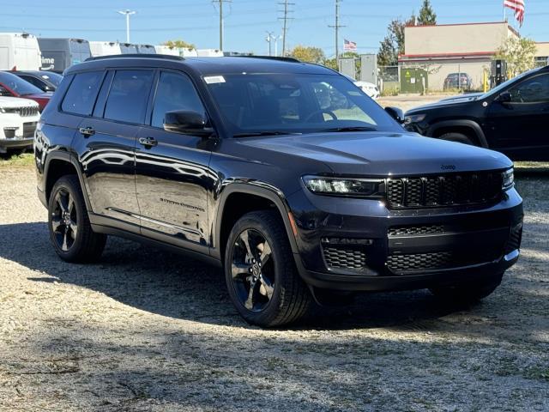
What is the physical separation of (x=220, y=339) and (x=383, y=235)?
3.86 feet

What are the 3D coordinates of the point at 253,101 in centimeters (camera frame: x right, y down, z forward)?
(-15, -75, 667)

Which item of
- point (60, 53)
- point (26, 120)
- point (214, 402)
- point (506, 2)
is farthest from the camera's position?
point (506, 2)

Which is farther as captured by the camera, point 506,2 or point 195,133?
point 506,2

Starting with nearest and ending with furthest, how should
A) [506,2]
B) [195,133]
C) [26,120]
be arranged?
[195,133] < [26,120] < [506,2]

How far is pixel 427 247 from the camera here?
5457 mm

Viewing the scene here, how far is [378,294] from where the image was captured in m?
6.99

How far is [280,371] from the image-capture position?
4.93 metres

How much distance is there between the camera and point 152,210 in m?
6.92

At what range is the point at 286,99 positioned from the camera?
6805 millimetres

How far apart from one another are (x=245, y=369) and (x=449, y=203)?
162 cm

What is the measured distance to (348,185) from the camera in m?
5.42

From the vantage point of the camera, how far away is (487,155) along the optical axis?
19.5 feet

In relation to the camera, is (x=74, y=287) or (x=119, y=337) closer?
(x=119, y=337)

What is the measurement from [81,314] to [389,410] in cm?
274

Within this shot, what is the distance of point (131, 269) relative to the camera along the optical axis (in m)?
8.04

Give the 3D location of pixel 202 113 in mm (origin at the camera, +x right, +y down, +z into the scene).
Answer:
(-507, -653, 6555)

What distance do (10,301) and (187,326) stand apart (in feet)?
4.98

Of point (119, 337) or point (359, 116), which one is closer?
point (119, 337)

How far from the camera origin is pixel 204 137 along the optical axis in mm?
6383

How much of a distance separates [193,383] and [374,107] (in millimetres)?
3295

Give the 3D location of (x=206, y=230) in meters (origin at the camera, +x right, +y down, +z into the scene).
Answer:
(-0.47, 0.17, 6.32)

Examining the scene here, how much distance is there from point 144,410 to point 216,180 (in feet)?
7.08
